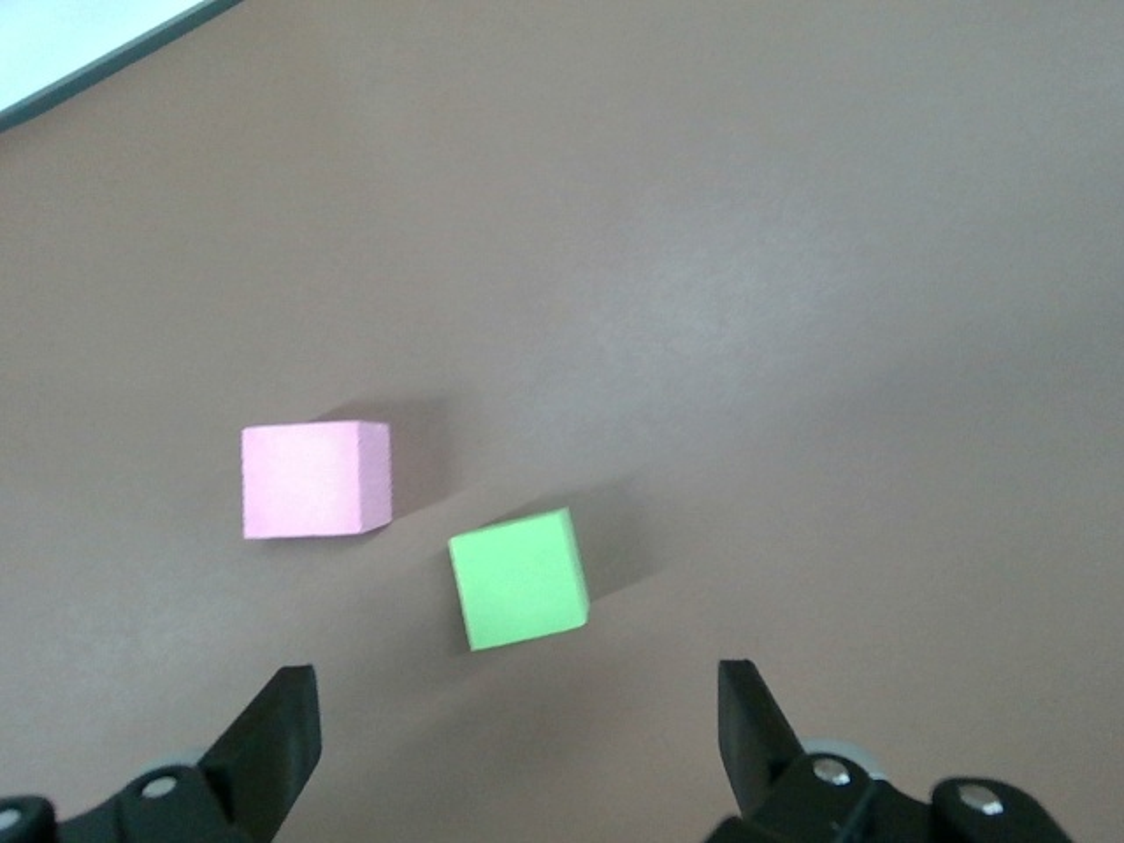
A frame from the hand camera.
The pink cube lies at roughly 35.5 centimeters from the camera.
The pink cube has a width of 5.8 centimeters.
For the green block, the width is 6.3 centimeters.
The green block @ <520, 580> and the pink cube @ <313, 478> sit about 12.1 centimeters from each other.
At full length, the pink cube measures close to 8.2 centimeters.
